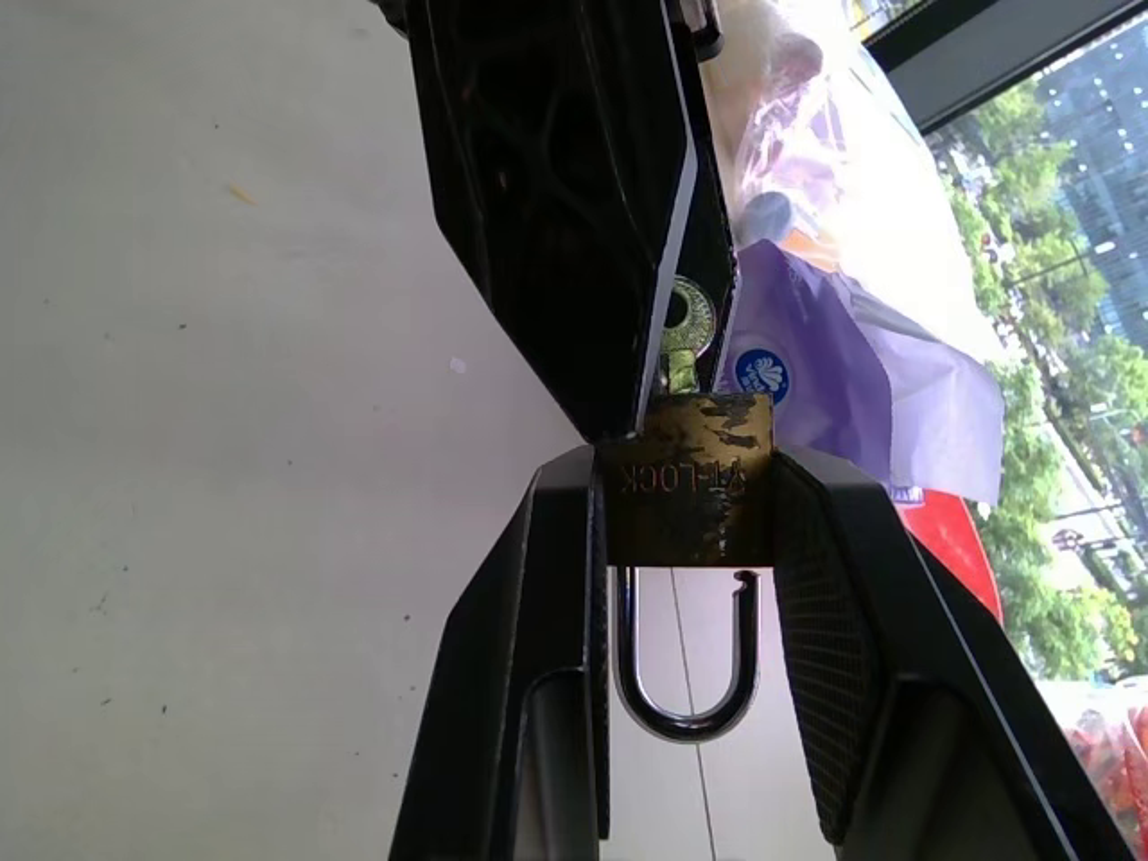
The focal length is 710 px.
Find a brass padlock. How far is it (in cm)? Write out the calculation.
Pixel: (691, 504)
Edge pixels: (688, 393), (688, 565)
Size in the image = 565 - 393 = 172 px
Physical size ≈ 2.3 cm
Distance from the camera = focal length × physical size / size in the image = 710 × 2.3 / 172 = 9.5 cm
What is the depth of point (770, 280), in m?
0.266
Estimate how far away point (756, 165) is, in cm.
33.6
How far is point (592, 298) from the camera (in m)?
0.086
